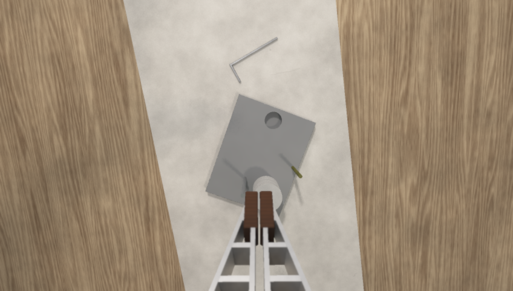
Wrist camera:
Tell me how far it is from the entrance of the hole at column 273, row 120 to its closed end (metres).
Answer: 0.01m
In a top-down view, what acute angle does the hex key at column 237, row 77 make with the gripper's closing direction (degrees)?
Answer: 29°
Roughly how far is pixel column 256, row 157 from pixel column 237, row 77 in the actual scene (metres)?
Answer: 0.11m
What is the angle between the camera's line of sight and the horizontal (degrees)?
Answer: 83°
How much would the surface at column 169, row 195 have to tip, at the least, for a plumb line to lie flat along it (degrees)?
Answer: 90°
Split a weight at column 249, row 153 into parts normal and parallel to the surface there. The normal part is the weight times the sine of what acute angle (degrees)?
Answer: 90°
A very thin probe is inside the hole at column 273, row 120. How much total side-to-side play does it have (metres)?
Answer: 0.02m
